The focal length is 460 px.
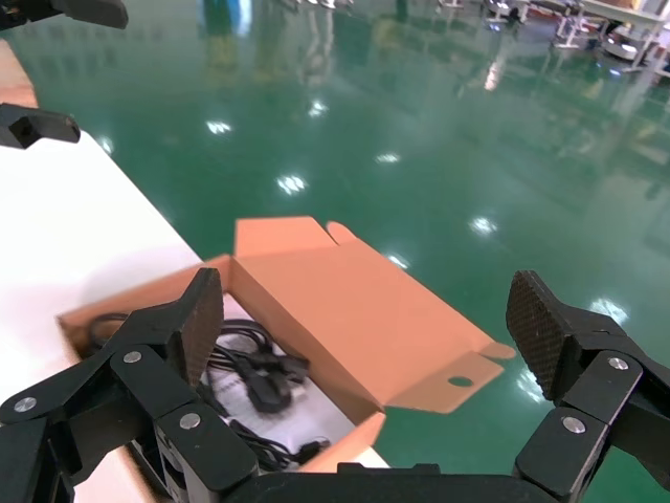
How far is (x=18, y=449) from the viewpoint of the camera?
7.6 centimetres

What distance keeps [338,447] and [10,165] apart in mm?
617

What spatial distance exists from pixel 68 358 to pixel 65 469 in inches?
14.89

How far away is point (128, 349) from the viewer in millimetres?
103

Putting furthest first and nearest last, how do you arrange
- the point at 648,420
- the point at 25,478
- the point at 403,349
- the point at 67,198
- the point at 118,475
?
the point at 67,198, the point at 403,349, the point at 118,475, the point at 648,420, the point at 25,478

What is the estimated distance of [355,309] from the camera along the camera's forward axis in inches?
19.31

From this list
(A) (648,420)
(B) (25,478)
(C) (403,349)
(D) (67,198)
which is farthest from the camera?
(D) (67,198)

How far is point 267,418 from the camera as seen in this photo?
16.00 inches

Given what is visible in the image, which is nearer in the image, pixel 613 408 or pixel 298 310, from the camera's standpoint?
pixel 613 408

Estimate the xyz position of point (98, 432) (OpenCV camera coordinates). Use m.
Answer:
(-0.049, 0.038, 0.095)

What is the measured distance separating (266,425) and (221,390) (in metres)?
0.053

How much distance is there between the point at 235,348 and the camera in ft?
1.483

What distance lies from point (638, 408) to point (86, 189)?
69.8 cm

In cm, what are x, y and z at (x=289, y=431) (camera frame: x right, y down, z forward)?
(-4.0, 15.9, 40.2)

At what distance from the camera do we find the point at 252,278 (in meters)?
0.460

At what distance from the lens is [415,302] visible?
1.840 feet

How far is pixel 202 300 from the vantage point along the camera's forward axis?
128 mm

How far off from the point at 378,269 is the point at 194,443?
528 millimetres

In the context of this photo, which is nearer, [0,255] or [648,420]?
[648,420]

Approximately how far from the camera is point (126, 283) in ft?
1.692

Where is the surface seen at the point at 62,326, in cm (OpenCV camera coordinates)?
(-25.0, 6.9, 41.8)

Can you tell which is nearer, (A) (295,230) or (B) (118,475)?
(B) (118,475)
